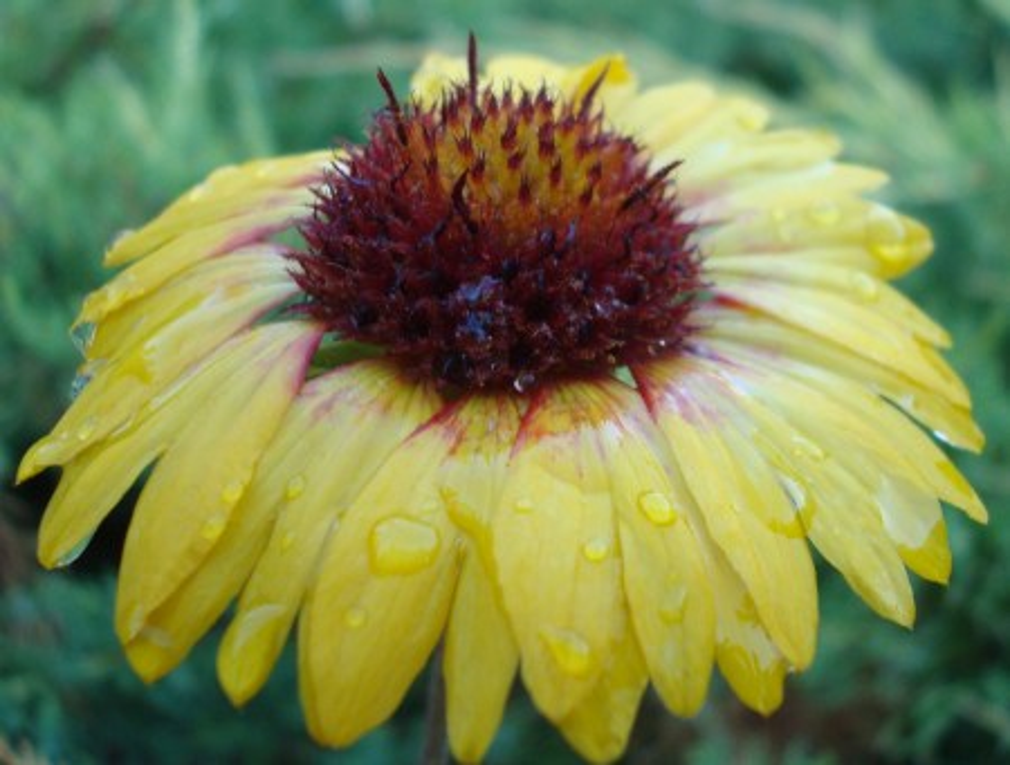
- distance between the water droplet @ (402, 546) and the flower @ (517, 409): 1.7 centimetres
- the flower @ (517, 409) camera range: 13.8 centimetres
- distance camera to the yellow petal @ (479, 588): 12.5 centimetres
